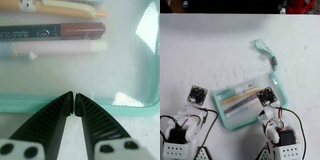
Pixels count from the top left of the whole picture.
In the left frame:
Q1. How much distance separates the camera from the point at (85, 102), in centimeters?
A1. It's 12.4 centimeters away.

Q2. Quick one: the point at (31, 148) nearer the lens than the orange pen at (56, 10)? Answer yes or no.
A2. yes

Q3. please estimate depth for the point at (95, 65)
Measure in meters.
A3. Roughly 0.164 meters from the viewpoint.

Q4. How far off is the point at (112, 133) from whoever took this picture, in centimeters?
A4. Roughly 8.8 centimeters.

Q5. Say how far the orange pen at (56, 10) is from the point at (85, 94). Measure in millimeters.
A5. 92 millimeters or so.

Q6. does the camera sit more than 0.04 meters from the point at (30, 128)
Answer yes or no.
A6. yes

